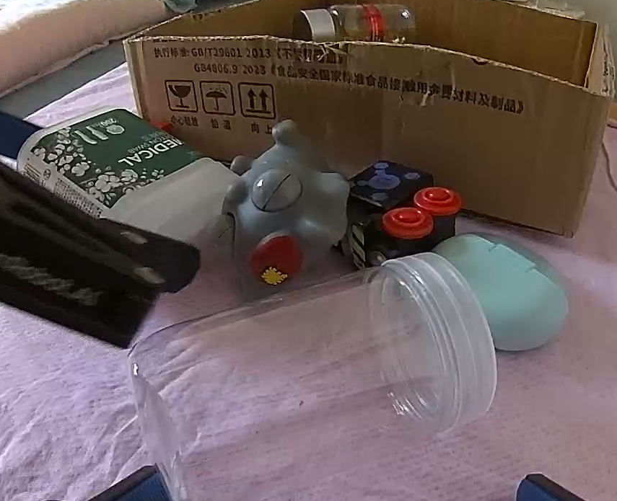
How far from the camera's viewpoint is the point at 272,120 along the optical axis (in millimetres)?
267

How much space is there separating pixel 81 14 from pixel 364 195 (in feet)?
2.726

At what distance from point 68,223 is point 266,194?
8.0cm

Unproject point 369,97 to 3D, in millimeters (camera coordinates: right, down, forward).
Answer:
(27, -70, 237)

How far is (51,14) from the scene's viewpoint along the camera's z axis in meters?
0.773

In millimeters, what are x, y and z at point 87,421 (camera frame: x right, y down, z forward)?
(-75, 54, 164)

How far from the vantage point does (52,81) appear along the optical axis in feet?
2.451

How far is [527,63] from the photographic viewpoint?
16.05 inches

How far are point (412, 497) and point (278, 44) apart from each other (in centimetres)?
20.0

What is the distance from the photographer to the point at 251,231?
7.48 inches

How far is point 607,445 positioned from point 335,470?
0.090m

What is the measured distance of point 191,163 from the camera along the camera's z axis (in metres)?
0.210

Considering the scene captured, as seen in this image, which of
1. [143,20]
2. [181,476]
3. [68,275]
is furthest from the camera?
[143,20]

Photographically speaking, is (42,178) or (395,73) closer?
(42,178)

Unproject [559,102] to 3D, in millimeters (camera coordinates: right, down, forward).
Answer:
(100, -64, 198)

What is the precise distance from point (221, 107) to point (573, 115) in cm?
17.0

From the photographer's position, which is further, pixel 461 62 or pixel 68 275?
pixel 461 62

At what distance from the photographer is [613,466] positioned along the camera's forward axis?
0.462 ft

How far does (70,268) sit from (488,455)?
128 millimetres

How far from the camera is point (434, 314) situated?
139mm

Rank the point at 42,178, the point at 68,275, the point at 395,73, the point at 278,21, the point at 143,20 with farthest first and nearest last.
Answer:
the point at 143,20 > the point at 278,21 > the point at 395,73 > the point at 42,178 > the point at 68,275

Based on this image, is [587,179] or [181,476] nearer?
[181,476]

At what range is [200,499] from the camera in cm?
14.0
